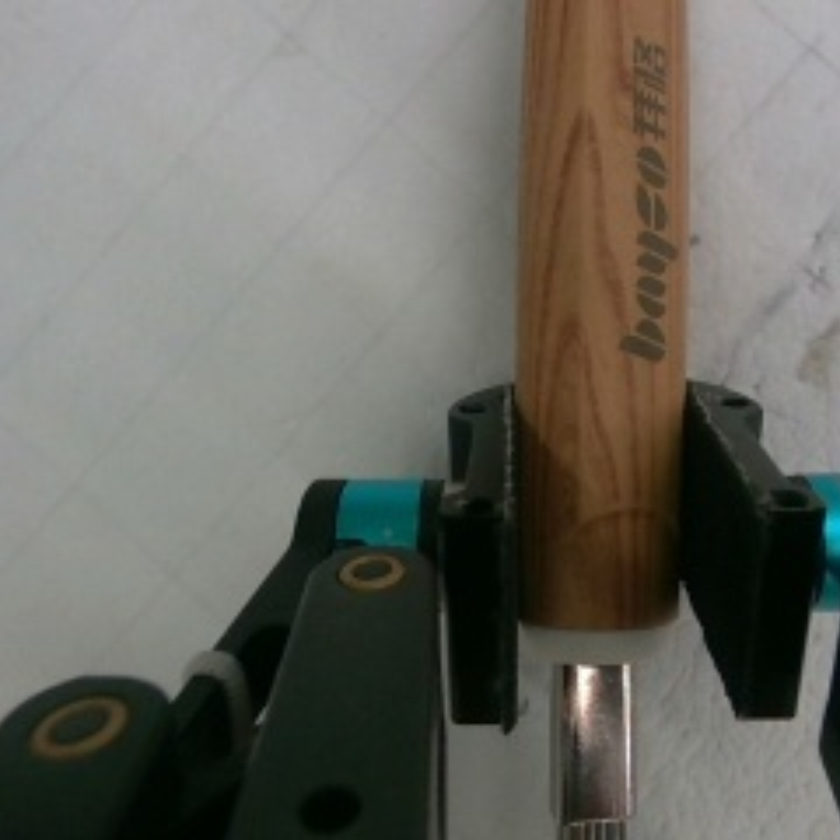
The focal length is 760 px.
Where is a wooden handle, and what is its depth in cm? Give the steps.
Position in the image: (603, 229)
Endpoints: (518, 312), (685, 316)
Apparent size = sqrt((685 - 518)^2 + (316 - 312)^2) = 167 px
True size: about 1.9 cm
Depth = focal length * true size / apparent size = 760 * 1.9 / 167 = 8.6 cm
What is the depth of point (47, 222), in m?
0.109
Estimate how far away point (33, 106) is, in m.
0.109
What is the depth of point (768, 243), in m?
0.108
